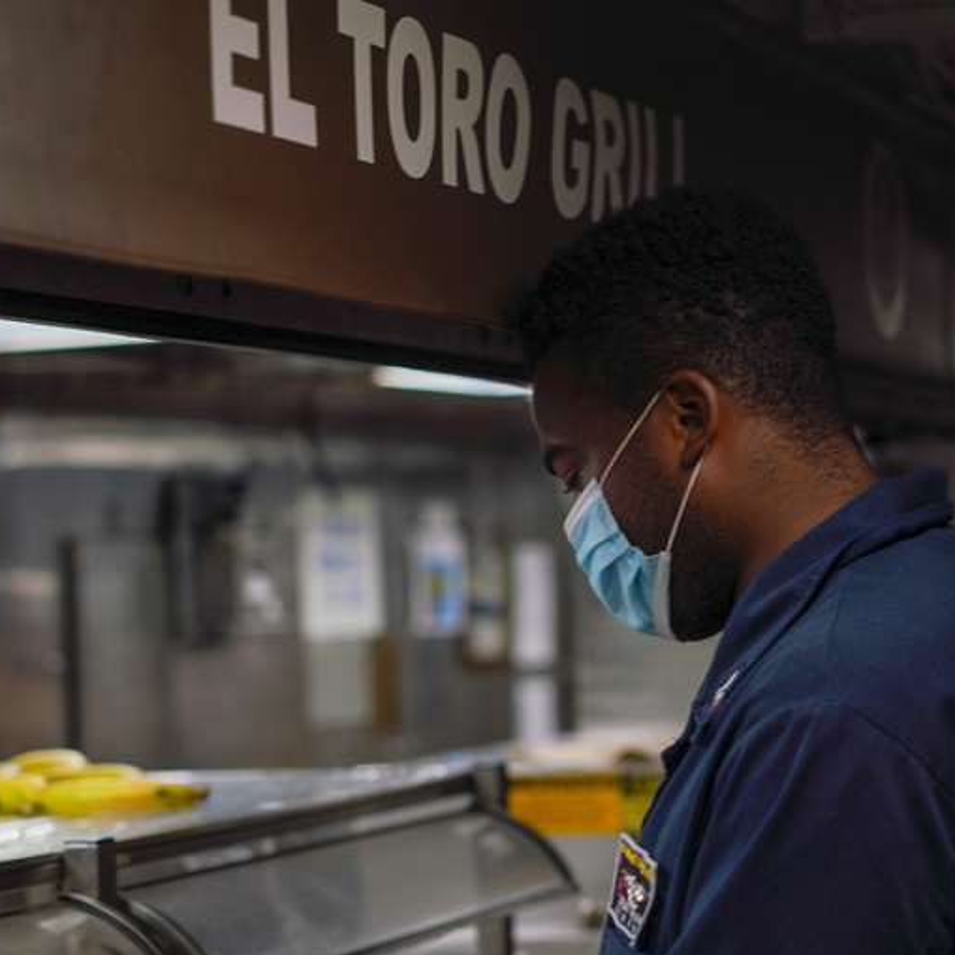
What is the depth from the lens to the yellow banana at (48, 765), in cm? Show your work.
Edge pixels: (6, 762), (87, 757)
Real span parallel to the image plane ≈ 12.6 cm
Apparent span = √((87 - 6)² + (762 - 757)²) = 81 px
Focal length ≈ 1860 px
Depth = focal length × real span / apparent span = 1860 × 12.6 / 81 = 289.3 cm
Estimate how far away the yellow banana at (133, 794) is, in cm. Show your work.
Edge pixels: (39, 800), (208, 792)
Real span parallel to the image plane ≈ 22.7 cm
Apparent span = √((208 - 39)² + (800 - 792)²) = 169 px
Depth = focal length × real span / apparent span = 1860 × 22.7 / 169 = 249.8 cm
